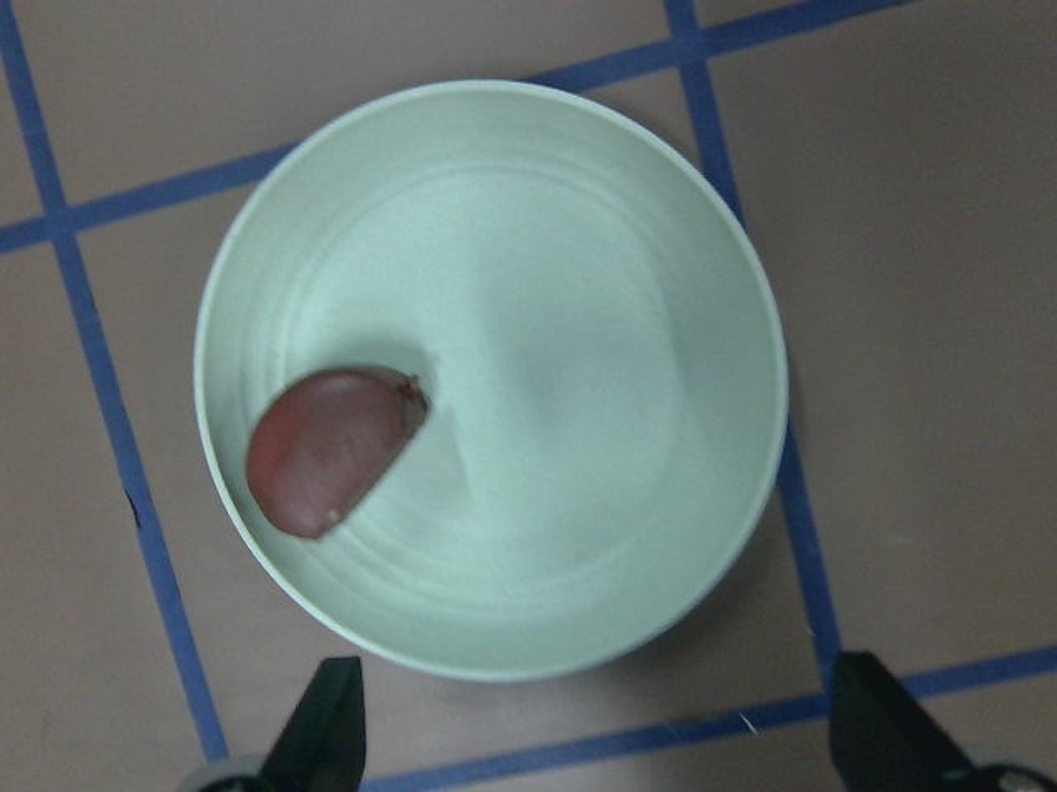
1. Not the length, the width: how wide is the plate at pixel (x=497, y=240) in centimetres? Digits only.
20.0
